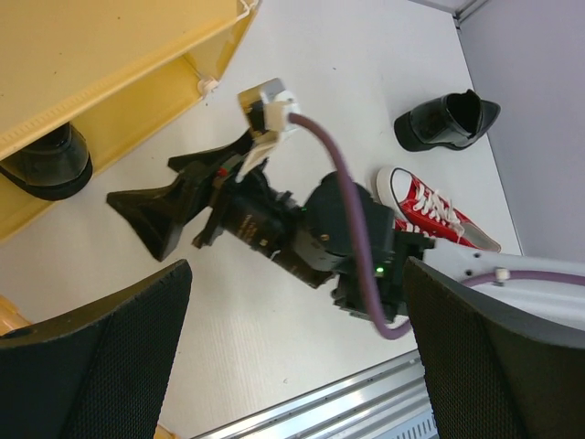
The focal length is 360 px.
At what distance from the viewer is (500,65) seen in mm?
851

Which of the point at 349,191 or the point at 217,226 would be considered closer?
the point at 349,191

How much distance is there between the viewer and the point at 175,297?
0.446 ft

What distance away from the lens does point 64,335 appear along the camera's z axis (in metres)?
0.078

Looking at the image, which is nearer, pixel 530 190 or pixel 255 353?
pixel 255 353

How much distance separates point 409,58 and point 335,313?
0.560 metres

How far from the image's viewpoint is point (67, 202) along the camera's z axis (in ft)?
1.294

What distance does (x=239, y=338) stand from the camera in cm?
45.1

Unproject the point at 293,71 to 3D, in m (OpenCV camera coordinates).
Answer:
(-0.007, -0.248, 0.589)

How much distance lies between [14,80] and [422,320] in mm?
312

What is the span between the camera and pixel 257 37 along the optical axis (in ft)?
1.866

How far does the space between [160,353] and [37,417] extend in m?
0.052

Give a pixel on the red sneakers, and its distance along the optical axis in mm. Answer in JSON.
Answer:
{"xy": [439, 215], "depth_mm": 597}

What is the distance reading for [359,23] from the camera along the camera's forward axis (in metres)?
0.696

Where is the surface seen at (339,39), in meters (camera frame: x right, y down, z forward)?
(0.078, -0.338, 0.658)

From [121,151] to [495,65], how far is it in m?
0.870

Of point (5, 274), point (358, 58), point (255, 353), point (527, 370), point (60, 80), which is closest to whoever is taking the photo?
point (527, 370)

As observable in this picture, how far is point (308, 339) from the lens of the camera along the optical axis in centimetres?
49.5
